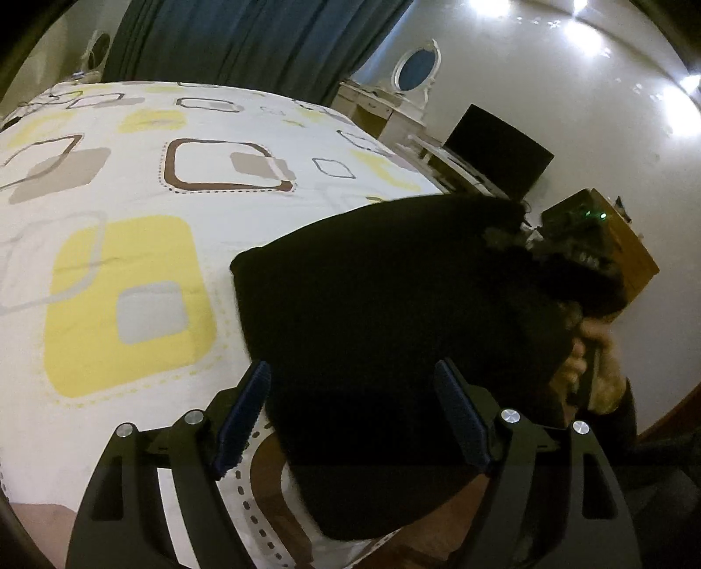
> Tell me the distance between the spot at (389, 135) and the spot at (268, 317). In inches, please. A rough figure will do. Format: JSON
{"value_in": 102}
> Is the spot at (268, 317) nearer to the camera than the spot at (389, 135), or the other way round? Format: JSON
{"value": "spot at (268, 317)"}
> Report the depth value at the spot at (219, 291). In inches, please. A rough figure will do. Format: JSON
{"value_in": 10}
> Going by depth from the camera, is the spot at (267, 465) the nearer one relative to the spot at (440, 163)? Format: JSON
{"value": true}
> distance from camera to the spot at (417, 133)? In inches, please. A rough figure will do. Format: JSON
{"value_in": 90}
